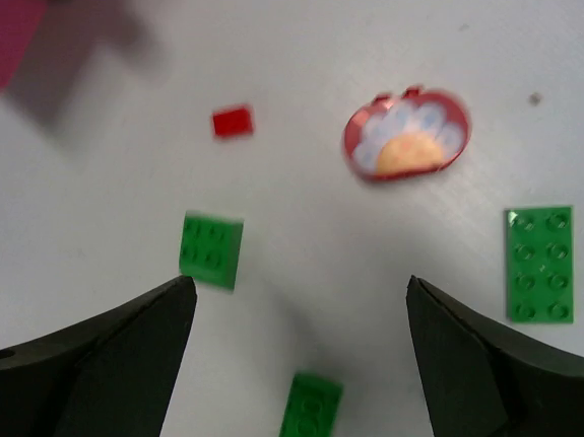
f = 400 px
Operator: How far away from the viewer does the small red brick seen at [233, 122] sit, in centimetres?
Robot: approx. 24.4cm
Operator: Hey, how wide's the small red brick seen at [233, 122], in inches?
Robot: approx. 0.7in
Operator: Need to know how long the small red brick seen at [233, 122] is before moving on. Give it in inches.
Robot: approx. 1.0in
